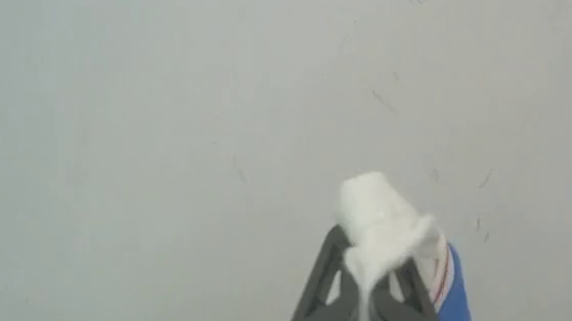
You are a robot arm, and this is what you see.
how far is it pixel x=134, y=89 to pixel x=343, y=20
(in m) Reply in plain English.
It's about 0.178 meters.
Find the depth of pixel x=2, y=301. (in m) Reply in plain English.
Pixel x=2, y=301 sits about 0.493 meters away.
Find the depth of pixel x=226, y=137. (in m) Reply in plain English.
Pixel x=226, y=137 sits about 0.458 meters away.
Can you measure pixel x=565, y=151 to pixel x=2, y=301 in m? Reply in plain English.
Around 0.568 meters.
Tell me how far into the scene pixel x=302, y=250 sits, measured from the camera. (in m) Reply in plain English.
0.514 meters, roughly.
